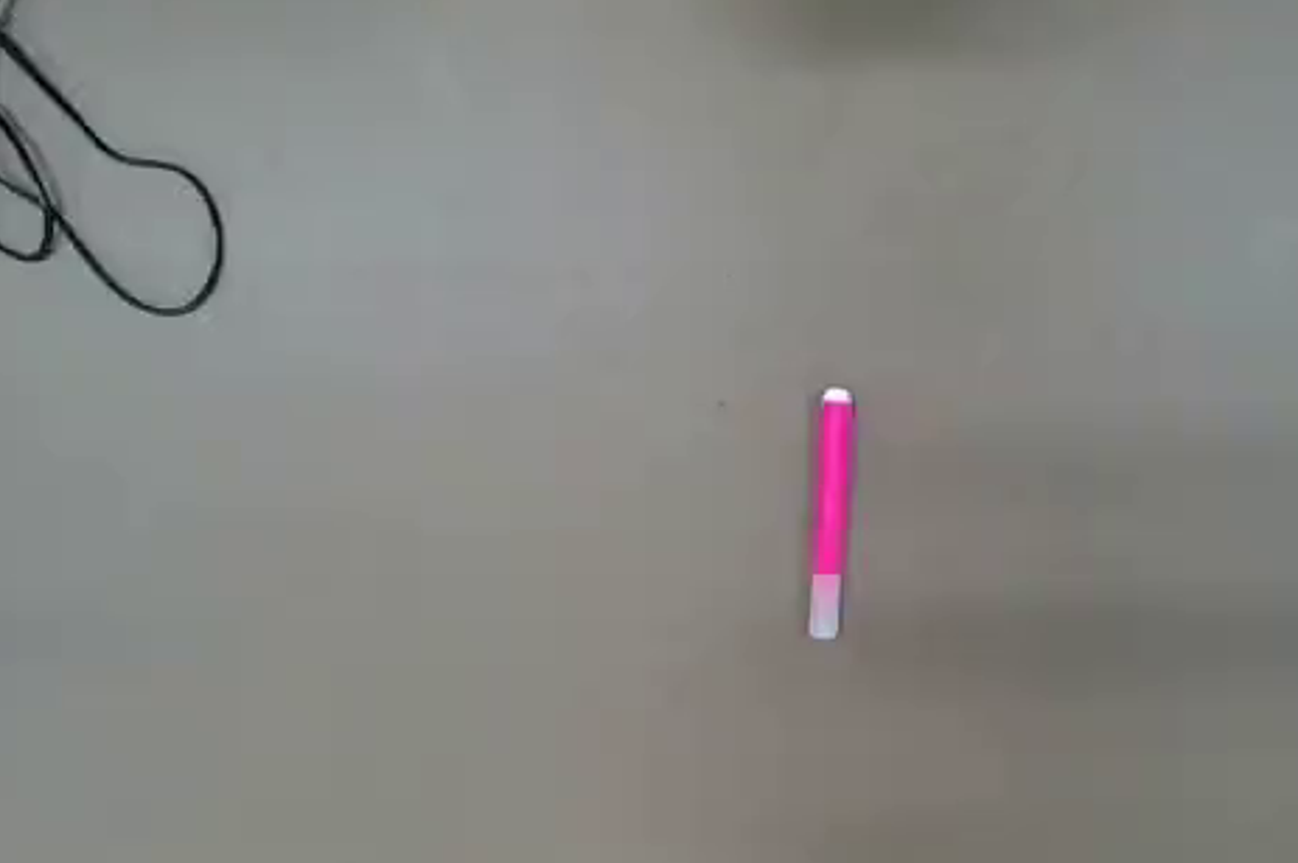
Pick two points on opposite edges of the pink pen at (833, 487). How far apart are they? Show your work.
True size ≈ 13.2 cm
Edges: (824, 637), (839, 391)
Size in pixels = √((839 - 824)² + (637 - 391)²) = 246 px
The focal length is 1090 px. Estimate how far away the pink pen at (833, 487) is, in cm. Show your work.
Depth = focal length · true size / size in pixels = 1090 · 13.2 / 246 = 58.5 cm
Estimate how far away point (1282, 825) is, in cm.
61.9
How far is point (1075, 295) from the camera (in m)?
0.563
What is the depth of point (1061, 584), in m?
0.592
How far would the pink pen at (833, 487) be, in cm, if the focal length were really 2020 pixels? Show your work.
Depth = focal length · true size / size in pixels = 2020 · 13.2 / 246 = 108.4 cm
